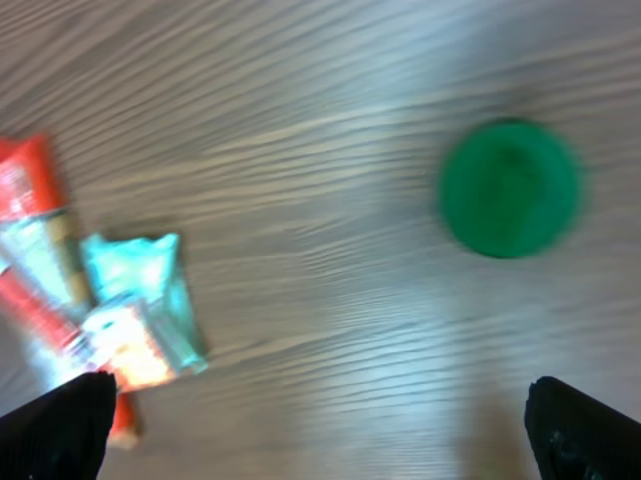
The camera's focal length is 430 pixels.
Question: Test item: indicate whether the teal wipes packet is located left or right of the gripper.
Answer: left

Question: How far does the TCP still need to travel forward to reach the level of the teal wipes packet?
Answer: ~230 millimeters

